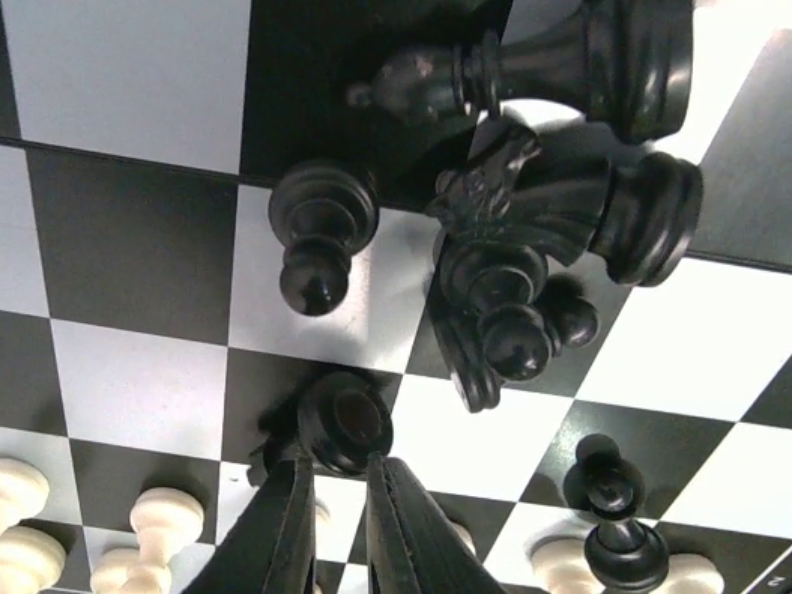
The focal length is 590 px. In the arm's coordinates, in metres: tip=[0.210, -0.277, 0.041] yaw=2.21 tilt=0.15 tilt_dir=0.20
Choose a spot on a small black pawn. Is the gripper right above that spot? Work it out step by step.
Small black pawn: at (323, 208)
Spot straight below the gripper: (342, 480)
Error right in the picture ≈ -0.002 m
Error up in the picture ≈ 0.045 m
Picture right, in the arm's axes = (cos(yaw), sin(yaw)) = (cos(2.21), sin(2.21)) = (-0.597, 0.803)
Picture up, in the arm's axes = (-sin(yaw), cos(yaw)) = (-0.803, -0.597)
Move = error right * picture right + error up * picture up = -0.002 * (-0.597, 0.803) + 0.045 * (-0.803, -0.597) = (-0.035, -0.028) m
Target = tip + move = (0.210, -0.277) + (-0.035, -0.028) = (0.175, -0.305) m
Length of the move = sqrt((-0.035)^2 + (-0.028)^2) = 0.045 m
Lined up (within 0.02 m)? 0.045 >= 0.02, so no
